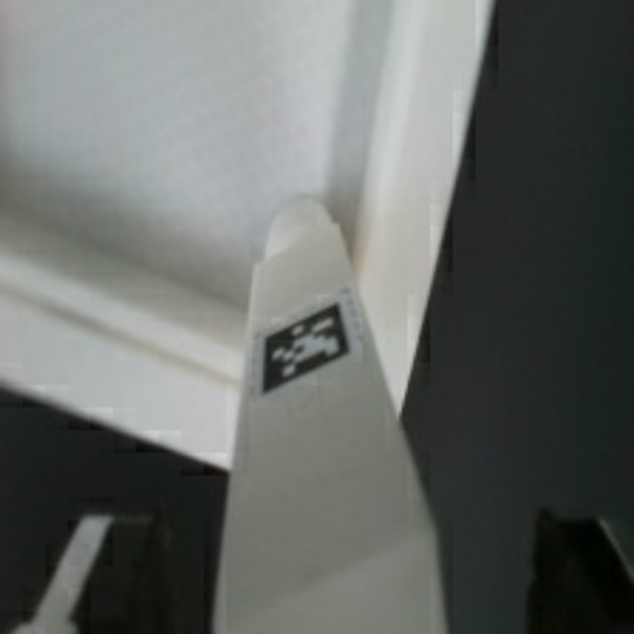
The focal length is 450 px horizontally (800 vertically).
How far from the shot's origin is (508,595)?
24.7 cm

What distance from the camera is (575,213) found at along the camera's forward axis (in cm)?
20.5

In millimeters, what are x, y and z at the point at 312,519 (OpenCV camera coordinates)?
(-1, 19, 72)

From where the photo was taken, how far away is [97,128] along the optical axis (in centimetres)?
17.9

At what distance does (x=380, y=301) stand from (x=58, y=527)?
0.545 ft

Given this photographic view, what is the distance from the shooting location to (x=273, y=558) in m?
0.069

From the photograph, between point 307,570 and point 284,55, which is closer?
point 307,570

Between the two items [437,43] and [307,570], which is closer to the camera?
[307,570]

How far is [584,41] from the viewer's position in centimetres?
19.0

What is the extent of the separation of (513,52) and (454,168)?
0.162ft

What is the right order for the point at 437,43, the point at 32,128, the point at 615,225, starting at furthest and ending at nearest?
1. the point at 615,225
2. the point at 32,128
3. the point at 437,43

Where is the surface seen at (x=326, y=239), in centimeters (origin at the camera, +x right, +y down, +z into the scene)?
(0.2, -1.4, 15.0)

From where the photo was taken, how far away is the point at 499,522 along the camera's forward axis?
23.7 cm

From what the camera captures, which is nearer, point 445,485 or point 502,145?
point 502,145

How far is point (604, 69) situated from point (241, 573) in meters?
0.200

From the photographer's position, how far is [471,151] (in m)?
0.195

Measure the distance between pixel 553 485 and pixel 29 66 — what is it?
26.4 centimetres

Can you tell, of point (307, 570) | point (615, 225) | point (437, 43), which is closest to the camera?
point (307, 570)

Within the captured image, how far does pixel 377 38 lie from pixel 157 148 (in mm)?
93

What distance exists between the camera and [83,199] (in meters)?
0.184

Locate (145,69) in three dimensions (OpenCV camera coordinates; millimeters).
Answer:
(-69, -54, 176)

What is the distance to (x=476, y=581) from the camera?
0.243 m

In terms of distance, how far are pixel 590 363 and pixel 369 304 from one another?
0.408 ft
